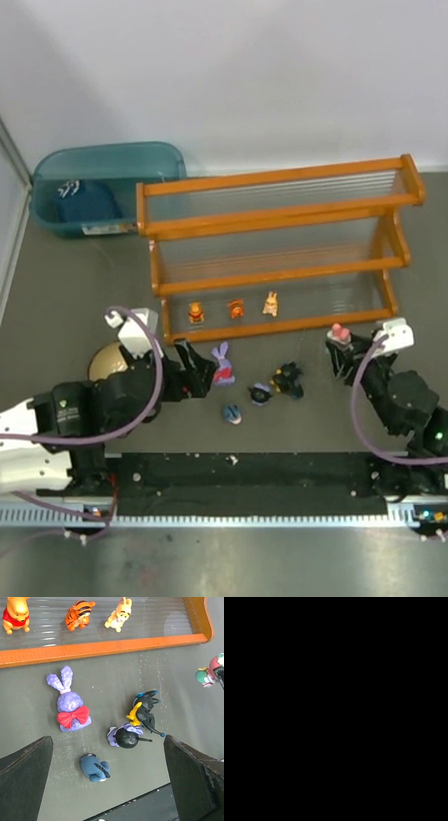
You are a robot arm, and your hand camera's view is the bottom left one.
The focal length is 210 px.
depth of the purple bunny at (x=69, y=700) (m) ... 0.28
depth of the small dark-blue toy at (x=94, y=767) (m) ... 0.28
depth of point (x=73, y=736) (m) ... 0.30
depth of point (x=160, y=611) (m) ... 0.45
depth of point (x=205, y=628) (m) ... 0.48
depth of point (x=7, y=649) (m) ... 0.27
